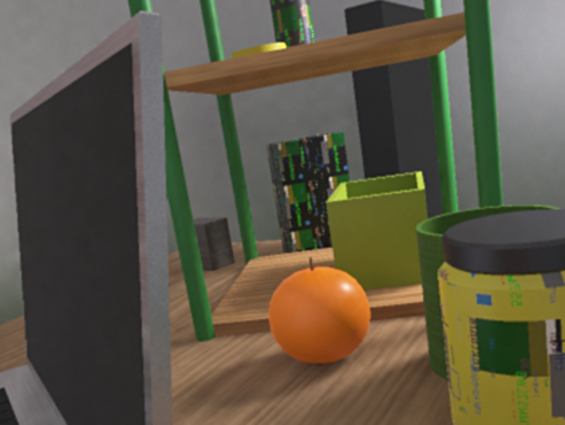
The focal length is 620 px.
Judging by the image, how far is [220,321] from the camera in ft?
1.871

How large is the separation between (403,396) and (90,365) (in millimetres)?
201

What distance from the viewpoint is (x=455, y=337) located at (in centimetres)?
30.7

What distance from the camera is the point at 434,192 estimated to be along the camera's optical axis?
6.666 feet

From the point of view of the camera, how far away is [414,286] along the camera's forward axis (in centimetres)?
58.6

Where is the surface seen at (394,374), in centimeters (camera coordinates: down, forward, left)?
(11.4, 42.6, -7.9)

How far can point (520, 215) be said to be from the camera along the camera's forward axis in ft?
1.105

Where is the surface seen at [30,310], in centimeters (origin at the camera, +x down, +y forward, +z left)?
(8.0, 48.8, 20.7)

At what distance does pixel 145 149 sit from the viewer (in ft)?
0.715

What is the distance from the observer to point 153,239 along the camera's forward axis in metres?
0.220

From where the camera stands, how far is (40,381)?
46.5 cm
